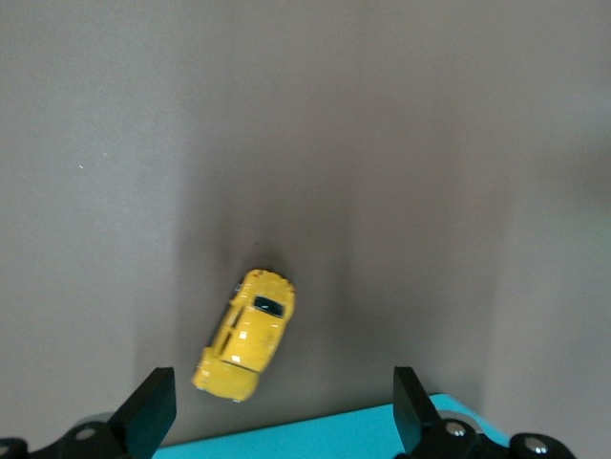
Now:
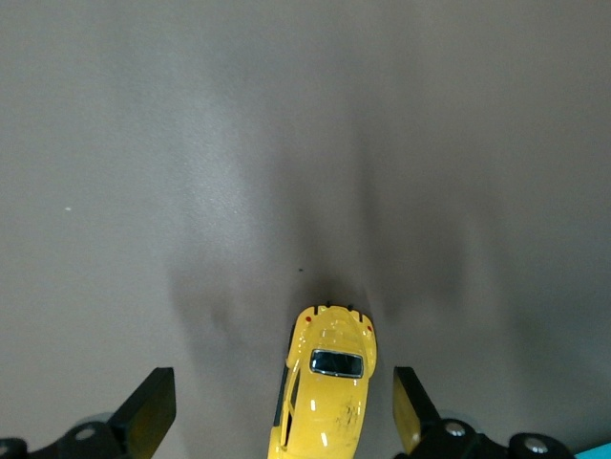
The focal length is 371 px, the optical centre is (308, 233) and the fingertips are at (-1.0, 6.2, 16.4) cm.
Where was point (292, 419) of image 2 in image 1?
[230, 337]
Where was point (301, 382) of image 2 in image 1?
[243, 313]
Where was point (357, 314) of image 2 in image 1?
[287, 281]
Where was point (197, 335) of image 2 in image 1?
[184, 270]
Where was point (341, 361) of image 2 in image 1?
[272, 306]
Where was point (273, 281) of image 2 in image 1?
[236, 246]
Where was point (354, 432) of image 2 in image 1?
[269, 352]
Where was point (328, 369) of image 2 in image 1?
[264, 308]
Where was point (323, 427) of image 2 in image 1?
[251, 344]
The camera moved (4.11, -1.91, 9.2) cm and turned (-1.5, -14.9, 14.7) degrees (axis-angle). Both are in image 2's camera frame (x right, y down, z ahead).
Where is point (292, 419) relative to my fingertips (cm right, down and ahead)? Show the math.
In image 1: (230, 337)
Lens distortion: small
With the camera's turn undone = (230, 337) rotated by (1.5, 14.9, -14.7) degrees = (354, 329)
Disparity in y = 329 - 419 = -90 px
Pixels from centre = 329 - 233 = 96 px
Depth = (focal length * move down - pixels from centre * move ahead) / disparity = (371 * (-1.91) - 96 * 9.2) / (-90) = (-708.61 - 883.2) / (-90) = -1591.81 / (-90) = 17.7 cm
Right of the camera = (x - centre x) * depth / focal length = (292 - 308) * 17.7 / 371 = -0.8 cm
Down from the camera = (y - centre y) * depth / focal length = (419 - 233) * 17.7 / 371 = 8.9 cm
From the fingertips = (right, down, depth) - fingertips = (-0.8, 8.9, 17.7) - (-1.0, 6.2, 16.4) = (0.2, 2.7, 1.3) cm
Would closing now pinch that exact spot? no
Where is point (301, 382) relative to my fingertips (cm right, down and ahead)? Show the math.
In image 1: (243, 313)
Lens distortion: small
With the camera's turn undone = (243, 313) rotated by (1.5, 14.9, -14.7) degrees = (360, 304)
Disparity in y = 304 - 382 = -78 px
Pixels from centre = 304 - 233 = 71 px
Depth = (focal length * move down - pixels from centre * move ahead) / disparity = (371 * (-1.91) - 71 * 9.2) / (-78) = (-708.61 - 653.2) / (-78) = -1361.81 / (-78) = 17.5 cm
Right of the camera = (x - centre x) * depth / focal length = (301 - 308) * 17.5 / 371 = -0.3 cm
Down from the camera = (y - centre y) * depth / focal length = (382 - 233) * 17.5 / 371 = 7.0 cm
From the fingertips = (right, down, depth) - fingertips = (-0.3, 7.0, 17.5) - (-1.0, 6.2, 16.4) = (0.7, 0.8, 1.1) cm
Would closing now pinch that exact spot? maybe
